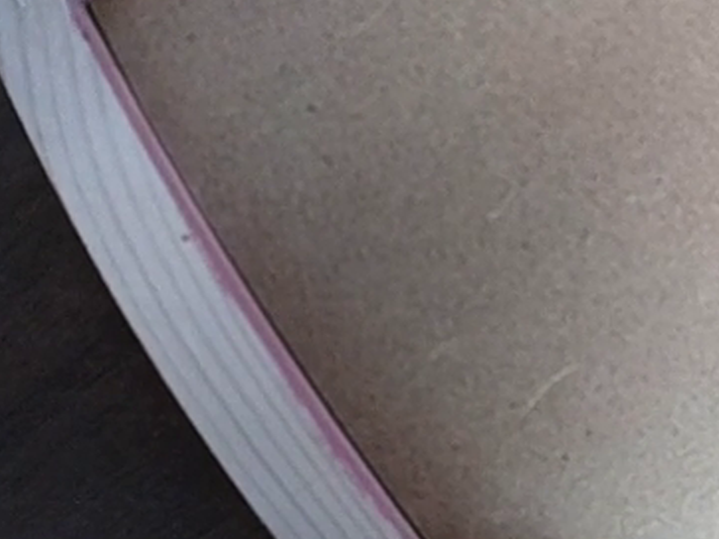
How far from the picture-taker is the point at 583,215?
84 millimetres

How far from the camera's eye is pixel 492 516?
8.6 cm

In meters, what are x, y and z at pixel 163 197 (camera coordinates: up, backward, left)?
(0.009, -0.081, 0.025)

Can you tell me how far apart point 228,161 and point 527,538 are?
0.066 meters

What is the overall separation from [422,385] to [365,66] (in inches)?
1.68

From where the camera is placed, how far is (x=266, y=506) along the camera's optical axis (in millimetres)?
80

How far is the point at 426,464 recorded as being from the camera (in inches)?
3.40

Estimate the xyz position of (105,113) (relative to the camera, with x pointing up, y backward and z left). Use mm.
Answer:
(20, -81, 33)

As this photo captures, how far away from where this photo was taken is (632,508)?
3.33 inches

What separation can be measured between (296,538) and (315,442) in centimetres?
1.3

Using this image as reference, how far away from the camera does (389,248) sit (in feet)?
0.283

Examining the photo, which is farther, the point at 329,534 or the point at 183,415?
the point at 183,415

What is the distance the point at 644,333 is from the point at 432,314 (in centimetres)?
2.9

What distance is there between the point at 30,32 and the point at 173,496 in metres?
0.073

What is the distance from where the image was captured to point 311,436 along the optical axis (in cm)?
8.0

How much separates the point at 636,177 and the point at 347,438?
52 mm

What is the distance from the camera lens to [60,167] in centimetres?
8.2

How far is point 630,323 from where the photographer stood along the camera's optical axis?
8.4cm

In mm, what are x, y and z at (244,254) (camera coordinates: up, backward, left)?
(2, -88, 15)
